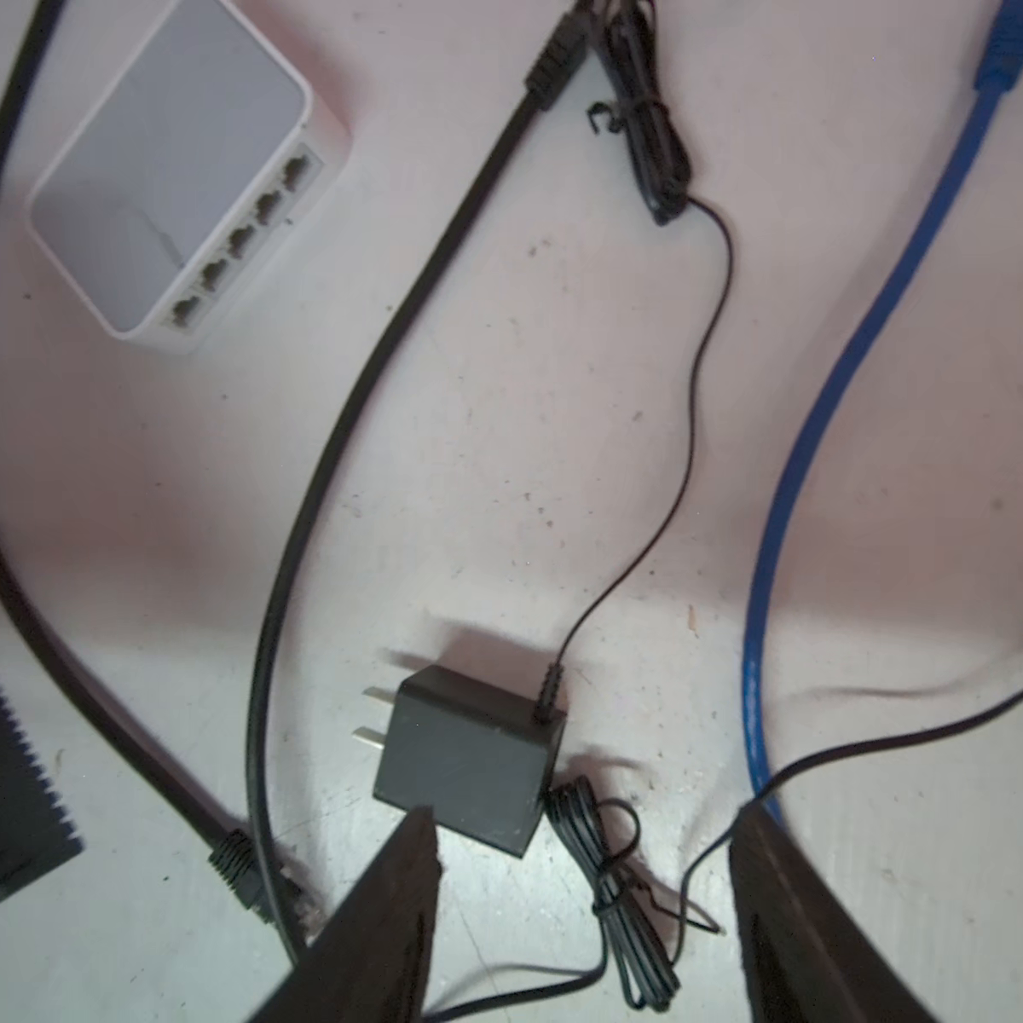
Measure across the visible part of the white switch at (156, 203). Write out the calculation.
Actual size ≈ 10.3 cm
Edge pixels: (79, 296), (282, 54)
Size in pixels = √((282 - 79)² + (296 - 54)²) = 316 px
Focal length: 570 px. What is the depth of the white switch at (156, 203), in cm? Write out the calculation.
Depth = focal length · actual size / size in pixels = 570 · 10.3 / 316 = 18.6 cm
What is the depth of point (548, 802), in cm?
18.1
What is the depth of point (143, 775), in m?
0.208
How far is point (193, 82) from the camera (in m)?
0.191
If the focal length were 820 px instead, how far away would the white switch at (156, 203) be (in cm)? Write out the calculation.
Depth = focal length · actual size / size in pixels = 820 · 10.3 / 316 = 26.7 cm
